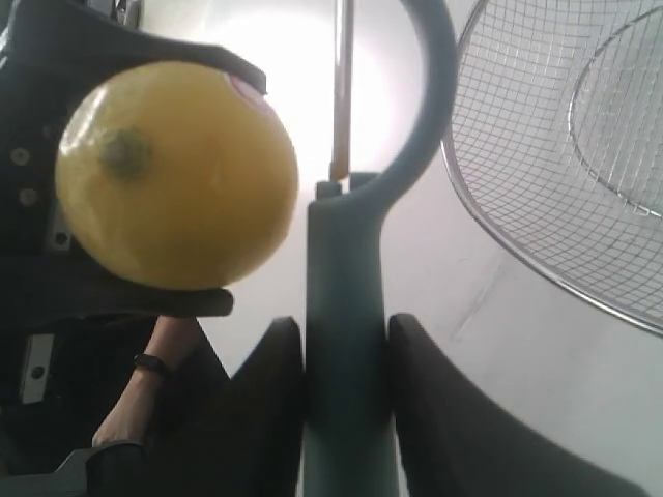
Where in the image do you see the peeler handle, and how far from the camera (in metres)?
(347, 343), 0.104 metres

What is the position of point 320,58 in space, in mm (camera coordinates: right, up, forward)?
(-11, 182, 559)

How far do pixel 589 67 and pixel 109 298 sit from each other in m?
0.29

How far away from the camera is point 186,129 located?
0.10 m

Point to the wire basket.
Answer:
(539, 136)

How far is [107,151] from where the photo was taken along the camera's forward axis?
0.10 m

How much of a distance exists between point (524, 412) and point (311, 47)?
43.8 cm

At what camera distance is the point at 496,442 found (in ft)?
0.22

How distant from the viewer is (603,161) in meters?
0.29

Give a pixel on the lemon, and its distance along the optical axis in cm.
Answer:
(177, 174), 10.5 cm

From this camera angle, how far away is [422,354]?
0.09 meters

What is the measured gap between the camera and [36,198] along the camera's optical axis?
157 millimetres

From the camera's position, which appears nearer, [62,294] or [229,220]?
[229,220]

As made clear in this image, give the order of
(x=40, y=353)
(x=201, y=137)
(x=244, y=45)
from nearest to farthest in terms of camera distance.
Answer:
(x=201, y=137) → (x=40, y=353) → (x=244, y=45)

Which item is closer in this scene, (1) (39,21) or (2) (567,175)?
(1) (39,21)

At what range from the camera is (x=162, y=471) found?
6.2 centimetres

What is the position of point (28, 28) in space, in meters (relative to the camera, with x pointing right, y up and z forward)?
(-0.081, 0.053, 0.138)

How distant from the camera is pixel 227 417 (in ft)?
0.25

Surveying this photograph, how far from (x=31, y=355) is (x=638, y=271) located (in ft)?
0.90

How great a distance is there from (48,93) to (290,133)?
44.2cm
